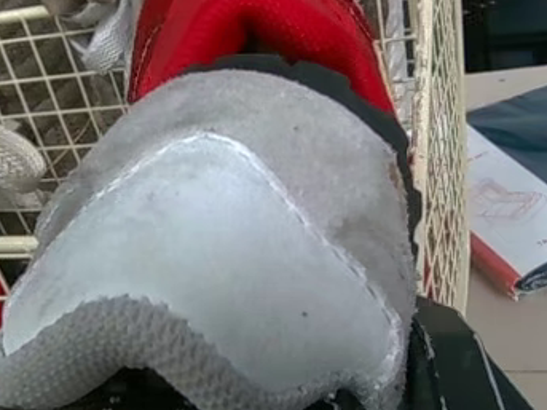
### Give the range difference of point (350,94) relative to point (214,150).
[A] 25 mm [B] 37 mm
[B]

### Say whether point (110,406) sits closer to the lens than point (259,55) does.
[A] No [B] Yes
[B]

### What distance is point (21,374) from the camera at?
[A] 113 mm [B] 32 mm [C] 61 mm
[C]

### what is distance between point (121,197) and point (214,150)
10 mm

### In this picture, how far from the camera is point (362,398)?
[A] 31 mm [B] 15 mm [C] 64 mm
[C]

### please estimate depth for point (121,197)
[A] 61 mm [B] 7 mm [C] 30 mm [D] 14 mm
[A]

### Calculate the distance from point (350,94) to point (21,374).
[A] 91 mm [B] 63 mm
[B]

